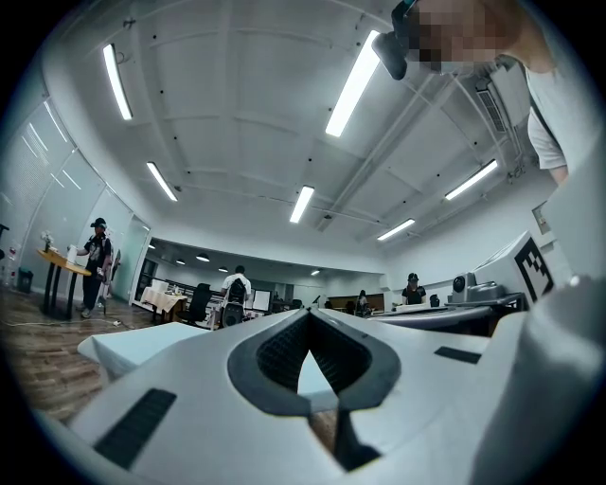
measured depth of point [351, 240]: 16.6 feet.
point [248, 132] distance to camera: 7.2 feet.
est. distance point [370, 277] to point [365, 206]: 11.5 feet.
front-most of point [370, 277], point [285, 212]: Point [285, 212].
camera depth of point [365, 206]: 11.8 feet.
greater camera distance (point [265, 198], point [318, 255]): Point [318, 255].
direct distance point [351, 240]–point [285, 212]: 8.4 feet.
